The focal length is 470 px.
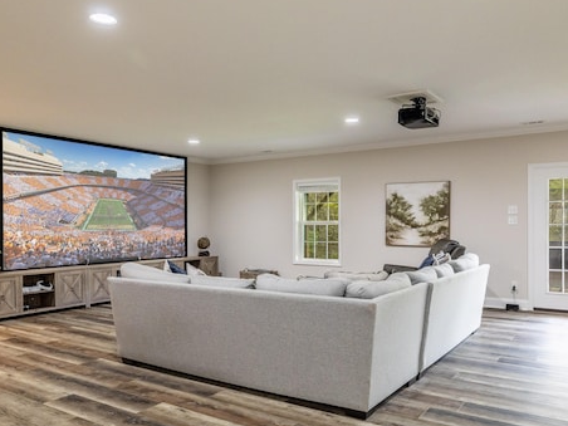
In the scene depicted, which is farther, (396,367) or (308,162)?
(308,162)

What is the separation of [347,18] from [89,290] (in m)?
5.68

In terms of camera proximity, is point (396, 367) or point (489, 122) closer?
point (396, 367)

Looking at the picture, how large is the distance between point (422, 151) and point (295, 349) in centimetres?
507

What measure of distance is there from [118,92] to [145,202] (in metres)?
3.66

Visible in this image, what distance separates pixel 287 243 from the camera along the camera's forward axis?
8743 millimetres

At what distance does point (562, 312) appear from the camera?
6.33m

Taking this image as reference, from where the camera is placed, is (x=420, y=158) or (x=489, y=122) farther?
(x=420, y=158)

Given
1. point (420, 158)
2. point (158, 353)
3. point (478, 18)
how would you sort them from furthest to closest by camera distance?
point (420, 158), point (158, 353), point (478, 18)

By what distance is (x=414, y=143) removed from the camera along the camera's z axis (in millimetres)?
7412

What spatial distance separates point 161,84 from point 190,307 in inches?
85.2

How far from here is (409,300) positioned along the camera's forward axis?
10.8ft

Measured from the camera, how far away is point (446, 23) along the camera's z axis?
3.15 m

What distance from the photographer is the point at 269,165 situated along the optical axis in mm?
8988

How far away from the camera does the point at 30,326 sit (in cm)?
578

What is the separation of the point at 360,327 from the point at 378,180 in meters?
5.13

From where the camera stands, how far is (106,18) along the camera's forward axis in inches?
121

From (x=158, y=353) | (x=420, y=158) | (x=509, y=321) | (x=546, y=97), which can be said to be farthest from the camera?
(x=420, y=158)

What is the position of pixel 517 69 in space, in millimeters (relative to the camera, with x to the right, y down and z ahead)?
(1992, -1220, 4083)

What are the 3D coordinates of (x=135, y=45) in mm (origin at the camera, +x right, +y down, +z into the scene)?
(-1093, -1225, 3544)

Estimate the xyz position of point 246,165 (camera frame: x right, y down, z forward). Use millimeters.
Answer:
(-720, -925, 9298)

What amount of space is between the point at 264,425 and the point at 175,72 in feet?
9.65

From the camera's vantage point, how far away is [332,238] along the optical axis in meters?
8.36
